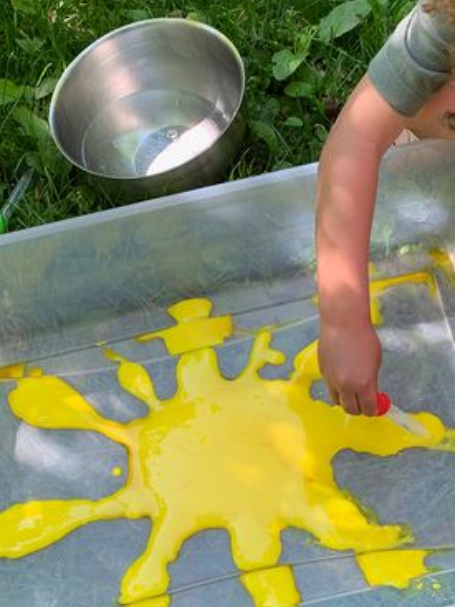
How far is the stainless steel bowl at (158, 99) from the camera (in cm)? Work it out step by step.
Opposite edges: (49, 107), (243, 107)
Actual size ≈ 28.1 cm
Size in the image = 243 - 49 = 194 px
Focal length ≈ 980 px
Distance from the camera = focal length × actual size / size in the image = 980 × 28.1 / 194 = 141.9 cm
